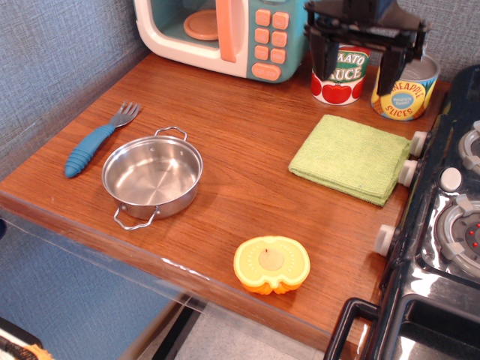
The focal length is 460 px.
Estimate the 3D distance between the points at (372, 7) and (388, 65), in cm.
4.8
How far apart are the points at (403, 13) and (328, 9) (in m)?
0.06
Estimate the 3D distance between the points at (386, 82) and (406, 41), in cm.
3.7
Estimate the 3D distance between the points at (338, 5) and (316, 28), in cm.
2.4
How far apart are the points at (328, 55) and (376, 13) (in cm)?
6.5
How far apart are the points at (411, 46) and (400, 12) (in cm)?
2.9
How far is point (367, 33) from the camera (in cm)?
37.5
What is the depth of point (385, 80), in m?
0.38
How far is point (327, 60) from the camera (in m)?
0.41
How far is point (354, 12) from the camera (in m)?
0.35
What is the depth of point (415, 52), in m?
0.35
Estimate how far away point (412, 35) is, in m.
0.35
